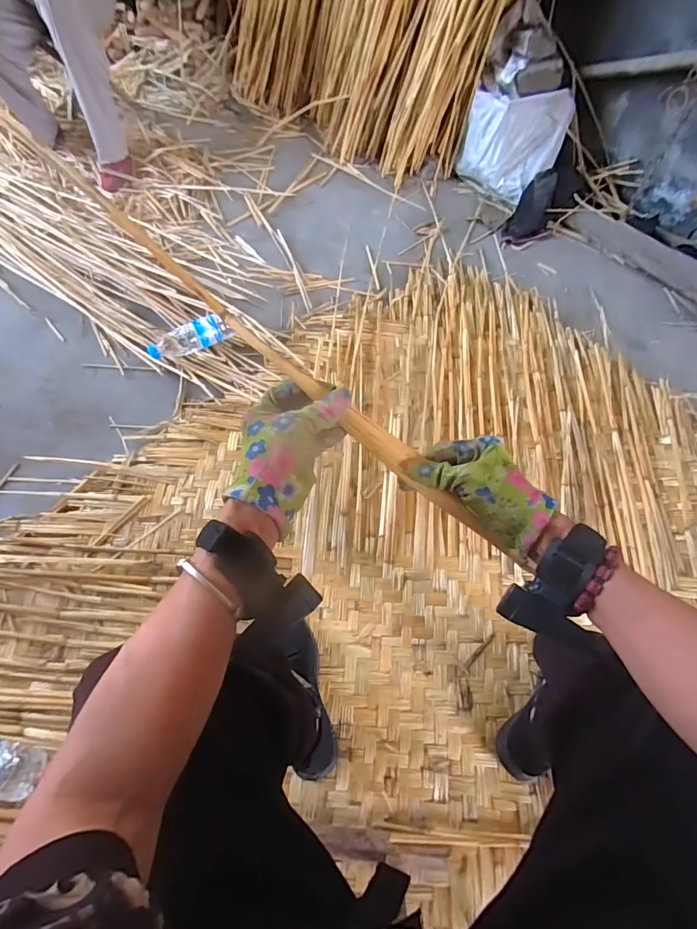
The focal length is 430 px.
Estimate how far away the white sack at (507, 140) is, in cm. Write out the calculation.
Edge pixels: (456, 172), (570, 90)
Real span ≈ 42.4 cm
Span in the image = √((570 - 456)² + (172 - 90)²) = 140 px
Depth = focal length · real span / span in the image = 430 · 42.4 / 140 = 130.2 cm
